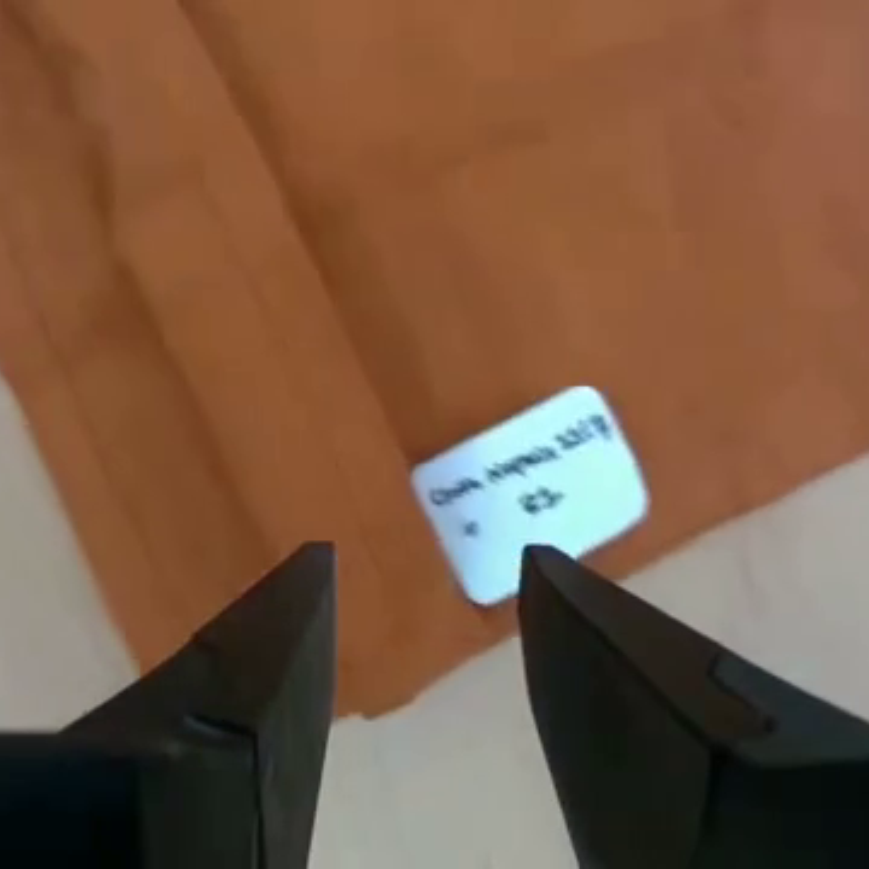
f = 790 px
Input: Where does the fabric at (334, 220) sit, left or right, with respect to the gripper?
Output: Left, no doubt.
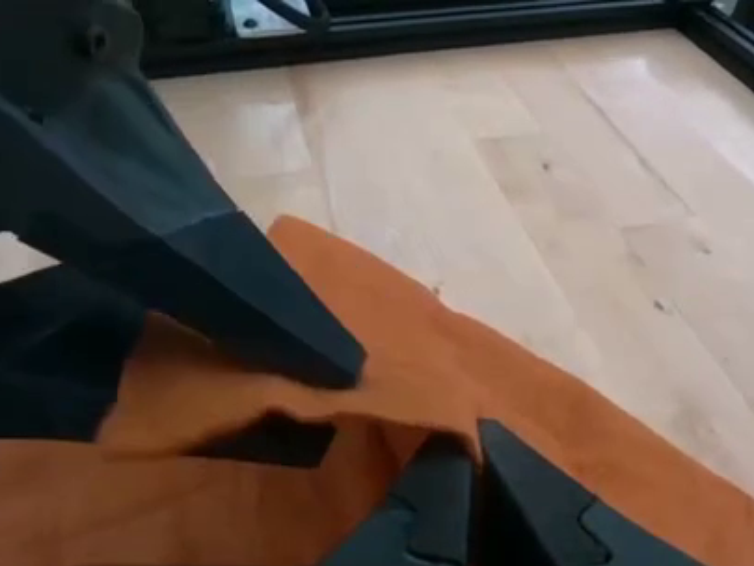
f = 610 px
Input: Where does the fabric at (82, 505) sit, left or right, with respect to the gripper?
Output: Left, no doubt.
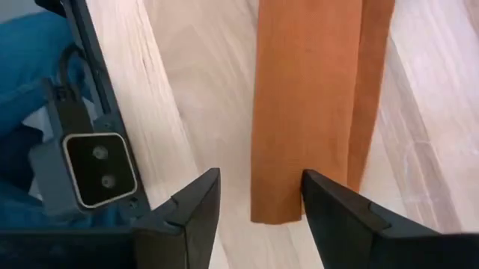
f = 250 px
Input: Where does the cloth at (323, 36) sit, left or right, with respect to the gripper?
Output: Right, no doubt.
